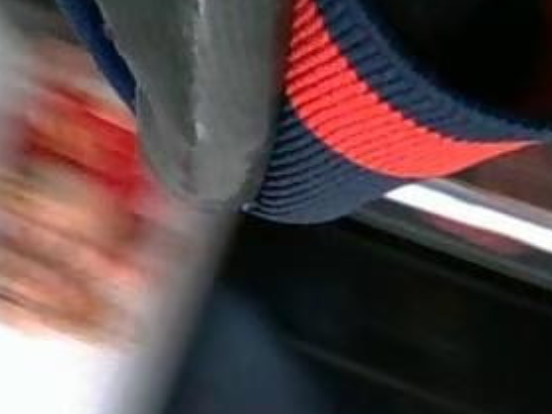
the surface at (394,0) range from camera - 85 millimeters
viewer distance to the surface at (198,189) - 82 millimeters
the surface at (196,179) observed depth - 80 millimeters
